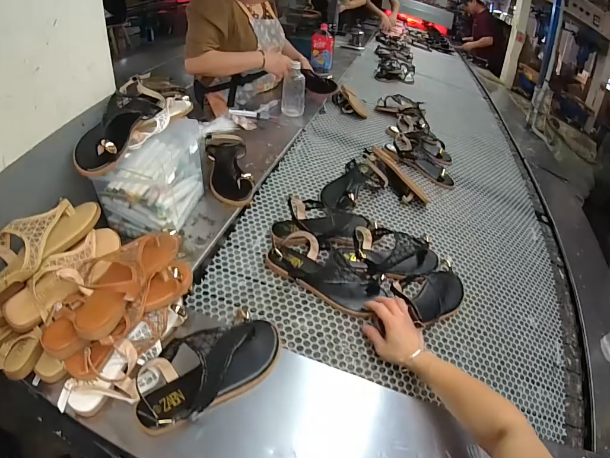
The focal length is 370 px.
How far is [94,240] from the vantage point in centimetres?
49.7

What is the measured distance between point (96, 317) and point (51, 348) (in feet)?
0.268

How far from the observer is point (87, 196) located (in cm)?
57.7

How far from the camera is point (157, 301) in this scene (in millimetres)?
475

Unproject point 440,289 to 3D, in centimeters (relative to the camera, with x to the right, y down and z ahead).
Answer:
(25.3, 9.9, 63.0)

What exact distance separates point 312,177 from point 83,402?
722 mm

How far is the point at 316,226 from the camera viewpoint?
0.741 meters

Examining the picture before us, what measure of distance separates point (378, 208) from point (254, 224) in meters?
0.300

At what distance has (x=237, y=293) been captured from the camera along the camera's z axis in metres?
0.626

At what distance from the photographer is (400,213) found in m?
0.853

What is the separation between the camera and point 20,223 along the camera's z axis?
1.376 feet

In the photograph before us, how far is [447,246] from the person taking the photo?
79.8 centimetres

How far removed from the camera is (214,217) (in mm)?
712

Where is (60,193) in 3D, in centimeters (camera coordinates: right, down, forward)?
(-40.2, -7.6, 51.2)

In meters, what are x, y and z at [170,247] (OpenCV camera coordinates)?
(-0.204, 0.026, 0.529)

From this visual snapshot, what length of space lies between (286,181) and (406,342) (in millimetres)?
488
